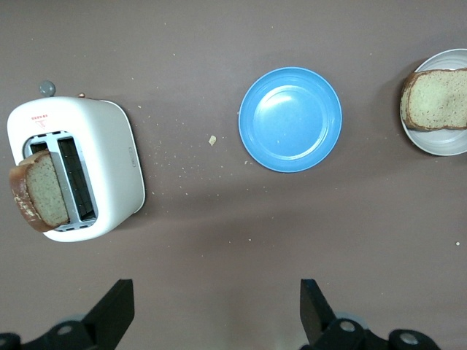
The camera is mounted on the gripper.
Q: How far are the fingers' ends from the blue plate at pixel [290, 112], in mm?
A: 449 millimeters
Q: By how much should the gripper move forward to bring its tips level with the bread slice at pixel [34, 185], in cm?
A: 21.2 centimeters
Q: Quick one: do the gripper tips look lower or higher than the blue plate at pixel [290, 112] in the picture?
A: Lower
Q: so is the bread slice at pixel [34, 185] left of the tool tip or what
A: Yes
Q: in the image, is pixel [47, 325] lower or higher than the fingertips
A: Lower
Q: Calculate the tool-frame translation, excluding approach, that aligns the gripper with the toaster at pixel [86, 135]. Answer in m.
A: Left by 0.208 meters, then up by 0.103 meters
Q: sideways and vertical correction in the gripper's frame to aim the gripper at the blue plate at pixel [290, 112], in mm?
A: Right by 117 millimeters, then up by 155 millimeters
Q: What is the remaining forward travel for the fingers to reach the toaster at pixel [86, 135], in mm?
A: 255 millimeters
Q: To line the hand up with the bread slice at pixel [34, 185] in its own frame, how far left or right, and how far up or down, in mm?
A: Left by 258 millimeters, then up by 34 millimeters
